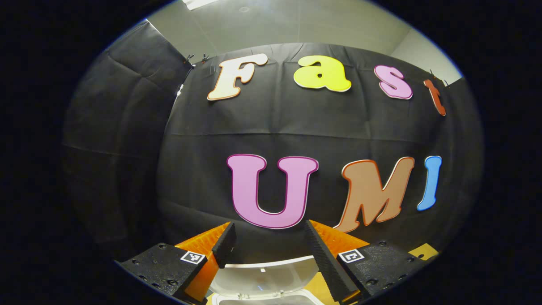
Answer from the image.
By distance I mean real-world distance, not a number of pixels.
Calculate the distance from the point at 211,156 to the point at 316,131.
I get 38.2 centimeters.

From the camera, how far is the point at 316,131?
Approximately 41.6 centimeters.

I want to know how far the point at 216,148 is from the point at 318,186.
That's roughly 37.7 centimeters.

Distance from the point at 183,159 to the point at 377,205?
Looks like 76.8 centimeters.

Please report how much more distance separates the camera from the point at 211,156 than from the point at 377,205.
16.2 centimeters.

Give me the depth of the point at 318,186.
I'd say 39.0 centimeters.

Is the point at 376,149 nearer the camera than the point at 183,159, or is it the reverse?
Pretty sure it's the point at 376,149.

